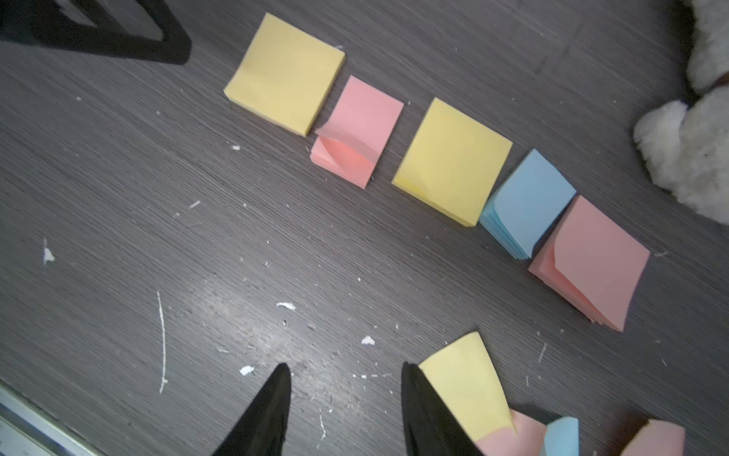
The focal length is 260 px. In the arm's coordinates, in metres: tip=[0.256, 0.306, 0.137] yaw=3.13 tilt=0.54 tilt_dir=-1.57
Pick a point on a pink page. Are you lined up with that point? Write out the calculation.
Pink page: pixel (353, 138)
Where the gripper would land: (353, 305)
Gap right in the picture: about -0.001 m
Gap up in the picture: about 0.130 m
Picture right, in the arm's axes = (cos(yaw), sin(yaw)) = (cos(3.13), sin(3.13)) = (-1.000, 0.012)
Picture up, in the arm's axes = (-sin(yaw), cos(yaw)) = (-0.012, -1.000)
Move = gap right * picture right + gap up * picture up = -0.001 * (-1.000, 0.012) + 0.130 * (-0.012, -1.000) = (-0.001, -0.130) m
New position = tip + move = (0.256, 0.306) + (-0.001, -0.130) = (0.255, 0.176) m
Distance to move = sqrt((-0.001)^2 + (-0.130)^2) = 0.130 m
Lined up (within 0.02 m)? 0.130 >= 0.02, so no
